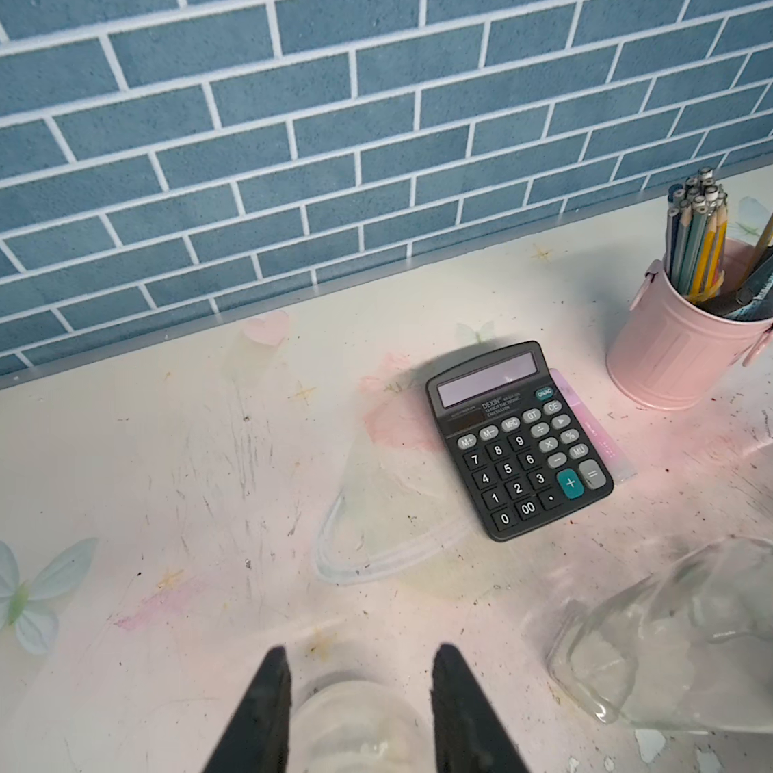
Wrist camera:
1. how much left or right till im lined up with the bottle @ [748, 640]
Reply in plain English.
With respect to the gripper tips, the lateral displacement of the bottle @ [748, 640] is 13.8 centimeters to the right.
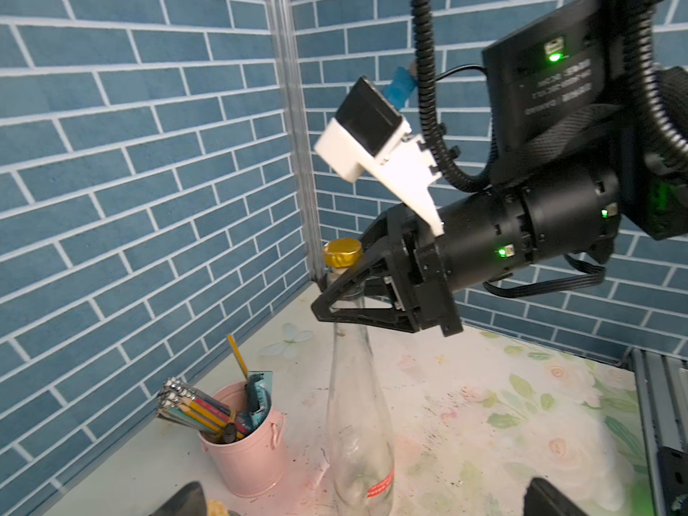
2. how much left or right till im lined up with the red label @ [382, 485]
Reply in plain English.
With respect to the gripper tips, the lateral displacement of the red label @ [382, 485] is 2.0 centimeters to the right.
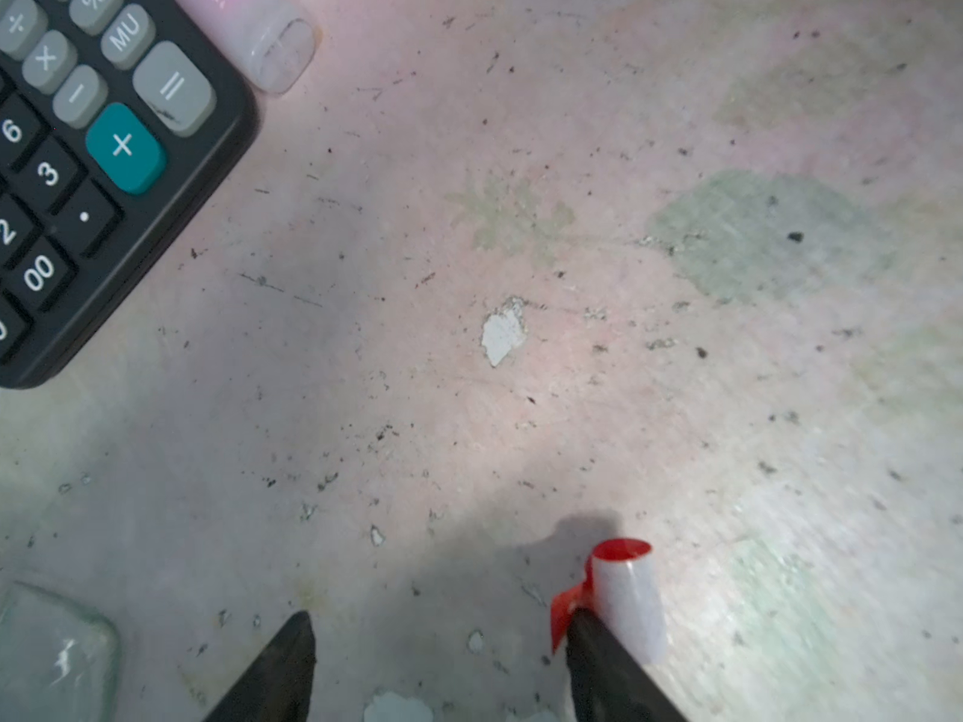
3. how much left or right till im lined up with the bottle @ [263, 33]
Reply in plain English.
With respect to the gripper tips, the lateral displacement of the bottle @ [263, 33] is 5.3 centimeters to the left.
